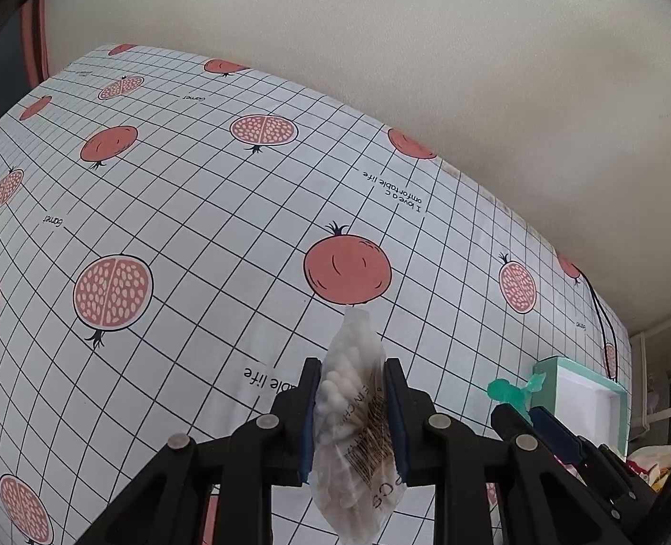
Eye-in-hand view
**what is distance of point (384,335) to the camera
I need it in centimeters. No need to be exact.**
21cm

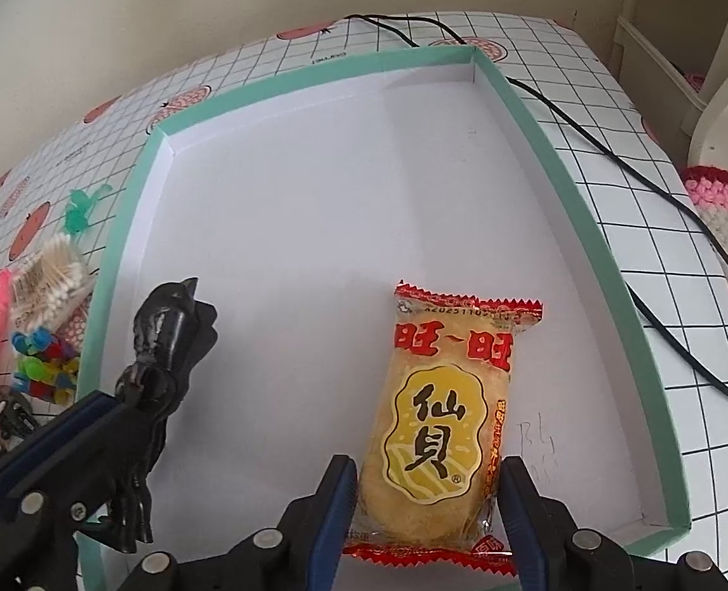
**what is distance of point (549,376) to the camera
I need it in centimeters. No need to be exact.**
14cm

